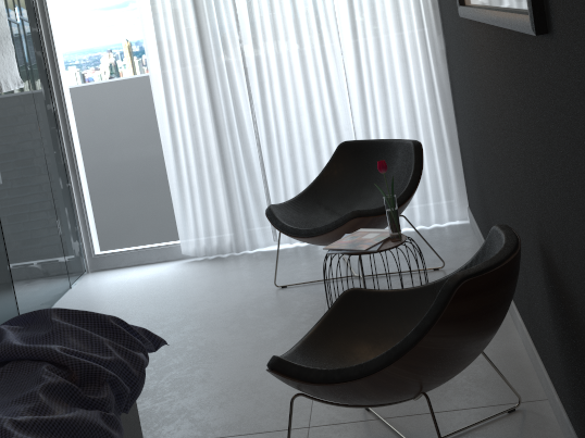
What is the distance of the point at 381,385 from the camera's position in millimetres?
2815

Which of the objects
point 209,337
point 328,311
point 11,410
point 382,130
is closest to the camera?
point 11,410

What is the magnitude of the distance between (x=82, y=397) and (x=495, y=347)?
186 centimetres

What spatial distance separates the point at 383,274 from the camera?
5.23 m

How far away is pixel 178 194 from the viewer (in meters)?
6.16

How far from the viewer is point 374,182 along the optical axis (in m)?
5.39

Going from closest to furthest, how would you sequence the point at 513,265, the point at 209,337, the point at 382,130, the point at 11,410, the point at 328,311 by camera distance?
the point at 11,410 < the point at 513,265 < the point at 328,311 < the point at 209,337 < the point at 382,130

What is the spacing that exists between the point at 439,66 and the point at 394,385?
3375mm

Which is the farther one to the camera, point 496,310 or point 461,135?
point 461,135

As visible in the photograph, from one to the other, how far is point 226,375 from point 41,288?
5.96ft

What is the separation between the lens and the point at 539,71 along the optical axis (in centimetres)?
252

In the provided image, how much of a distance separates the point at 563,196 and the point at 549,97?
26 cm

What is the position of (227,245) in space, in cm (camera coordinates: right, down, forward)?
(-42, 16, 622)

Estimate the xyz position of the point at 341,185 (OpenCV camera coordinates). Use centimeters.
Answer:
(28, -19, 547)

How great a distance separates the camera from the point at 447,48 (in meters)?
5.66

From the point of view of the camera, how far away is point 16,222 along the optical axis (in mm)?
5309

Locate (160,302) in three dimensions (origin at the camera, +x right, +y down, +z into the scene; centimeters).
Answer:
(-74, 46, 543)

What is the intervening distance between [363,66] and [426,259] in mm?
1299

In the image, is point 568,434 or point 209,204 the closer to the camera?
point 568,434

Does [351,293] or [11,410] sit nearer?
[11,410]

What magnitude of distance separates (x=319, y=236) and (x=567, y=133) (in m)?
2.64

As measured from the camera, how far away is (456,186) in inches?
236

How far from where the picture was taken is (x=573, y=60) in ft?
6.77
